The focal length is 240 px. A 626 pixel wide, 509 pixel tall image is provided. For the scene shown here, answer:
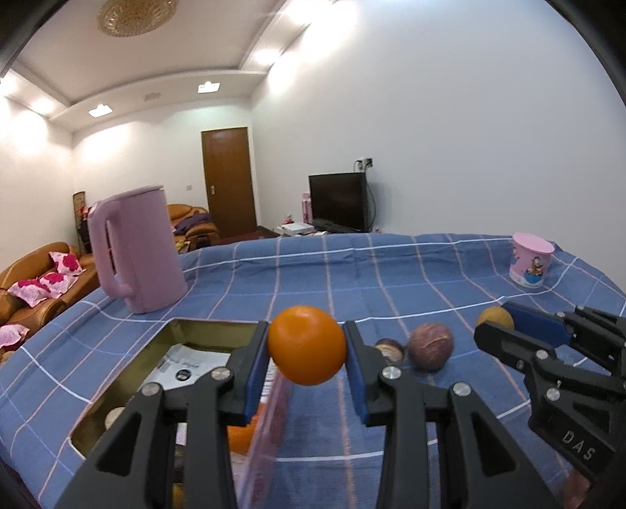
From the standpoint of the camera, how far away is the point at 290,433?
6.23 inches

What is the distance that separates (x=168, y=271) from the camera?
1.253 feet

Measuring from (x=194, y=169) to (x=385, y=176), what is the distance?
3.507 m

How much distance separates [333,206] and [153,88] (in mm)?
3431

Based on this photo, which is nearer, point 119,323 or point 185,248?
point 119,323

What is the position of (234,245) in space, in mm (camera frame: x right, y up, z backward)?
(-152, 47, -486)

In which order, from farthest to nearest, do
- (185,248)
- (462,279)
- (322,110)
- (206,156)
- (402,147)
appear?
(206,156), (185,248), (322,110), (402,147), (462,279)

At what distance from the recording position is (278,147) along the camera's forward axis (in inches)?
120.99

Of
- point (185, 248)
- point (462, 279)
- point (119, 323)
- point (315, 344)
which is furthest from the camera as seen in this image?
point (185, 248)

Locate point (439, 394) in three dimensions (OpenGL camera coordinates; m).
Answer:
(0.048, -0.046, -0.067)

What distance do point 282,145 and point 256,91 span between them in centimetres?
160.6

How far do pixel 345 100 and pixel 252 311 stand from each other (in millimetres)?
1987

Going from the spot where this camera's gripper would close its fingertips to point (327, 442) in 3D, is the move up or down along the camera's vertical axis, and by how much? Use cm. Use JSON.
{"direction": "down", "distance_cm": 9.9}

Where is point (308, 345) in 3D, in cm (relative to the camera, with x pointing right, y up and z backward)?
(0.1, -3.2, -9.7)

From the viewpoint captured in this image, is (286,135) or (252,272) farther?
(286,135)

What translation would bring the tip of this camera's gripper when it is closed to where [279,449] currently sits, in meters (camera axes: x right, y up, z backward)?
(-0.021, -0.105, -0.014)

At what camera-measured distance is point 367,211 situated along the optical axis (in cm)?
164.2

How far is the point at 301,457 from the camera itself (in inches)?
5.36

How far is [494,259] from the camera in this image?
1.295ft

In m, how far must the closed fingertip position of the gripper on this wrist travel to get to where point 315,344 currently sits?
0.034

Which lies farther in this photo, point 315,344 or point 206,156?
point 206,156

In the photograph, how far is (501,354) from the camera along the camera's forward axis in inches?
3.61

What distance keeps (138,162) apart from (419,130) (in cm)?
423.0

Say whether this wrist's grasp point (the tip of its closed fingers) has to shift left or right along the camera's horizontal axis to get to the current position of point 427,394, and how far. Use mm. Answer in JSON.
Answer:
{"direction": "right", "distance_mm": 44}

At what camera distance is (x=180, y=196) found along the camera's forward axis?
3675mm

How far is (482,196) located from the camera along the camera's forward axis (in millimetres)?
921

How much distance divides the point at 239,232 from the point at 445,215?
388.2cm
